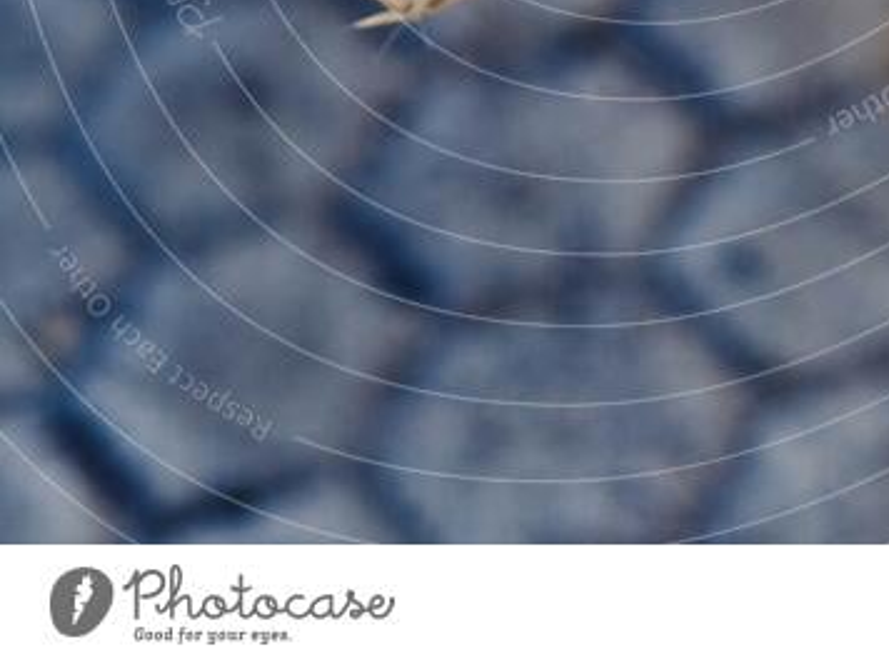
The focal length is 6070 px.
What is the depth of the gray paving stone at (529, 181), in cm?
185.8
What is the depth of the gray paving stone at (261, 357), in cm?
181.0
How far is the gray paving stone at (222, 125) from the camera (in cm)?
184.8
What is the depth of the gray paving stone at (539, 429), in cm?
181.5
